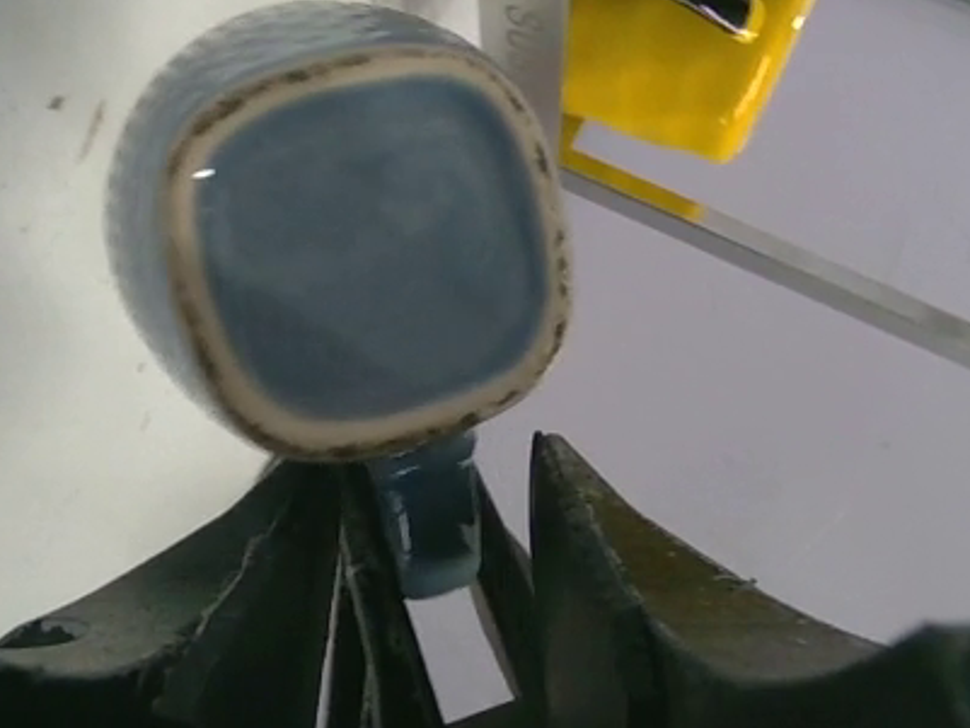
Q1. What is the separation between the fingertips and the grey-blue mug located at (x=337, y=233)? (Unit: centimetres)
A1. 6.7 centimetres away.

